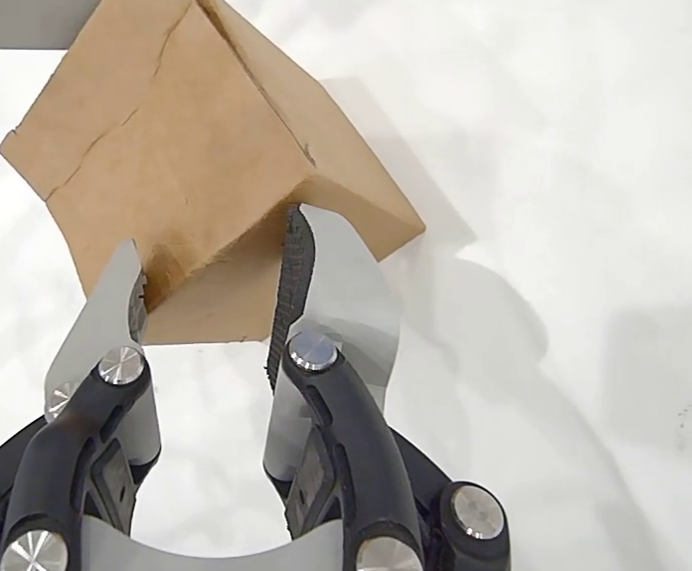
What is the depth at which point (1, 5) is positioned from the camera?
10.1cm

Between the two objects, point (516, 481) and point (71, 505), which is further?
point (516, 481)

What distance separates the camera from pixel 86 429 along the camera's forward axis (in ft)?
0.234

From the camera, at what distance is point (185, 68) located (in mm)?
115

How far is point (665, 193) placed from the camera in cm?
14.5

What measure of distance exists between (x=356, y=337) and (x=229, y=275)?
0.139 ft

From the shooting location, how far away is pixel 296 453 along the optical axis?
91 mm

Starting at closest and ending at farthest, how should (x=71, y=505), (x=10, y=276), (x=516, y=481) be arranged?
(x=71, y=505) → (x=516, y=481) → (x=10, y=276)

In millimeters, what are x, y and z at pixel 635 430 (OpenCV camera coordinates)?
(75, 39, 145)

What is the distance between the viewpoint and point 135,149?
123 mm

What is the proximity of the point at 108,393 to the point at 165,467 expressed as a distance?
0.518 feet

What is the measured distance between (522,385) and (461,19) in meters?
0.124

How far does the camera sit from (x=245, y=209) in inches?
4.25

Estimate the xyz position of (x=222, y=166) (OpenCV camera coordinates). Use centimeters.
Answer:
(-3.1, -2.8, 11.1)

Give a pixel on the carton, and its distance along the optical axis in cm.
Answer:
[190, 149], 11.6 cm

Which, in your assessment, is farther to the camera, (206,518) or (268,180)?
(206,518)

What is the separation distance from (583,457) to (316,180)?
0.109 m

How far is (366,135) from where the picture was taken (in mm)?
184
